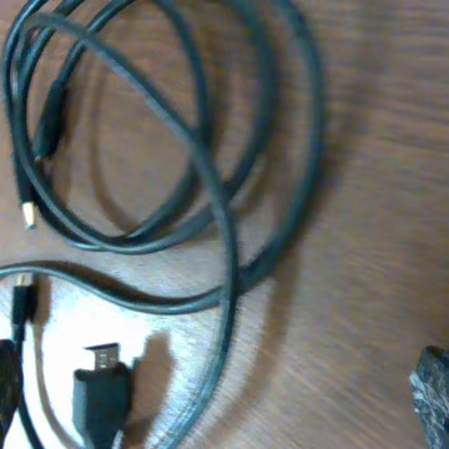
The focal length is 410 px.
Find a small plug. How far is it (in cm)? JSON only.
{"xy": [104, 384], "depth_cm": 15.3}
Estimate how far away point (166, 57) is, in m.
0.171
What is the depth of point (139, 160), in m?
0.176
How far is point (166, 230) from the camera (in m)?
0.161
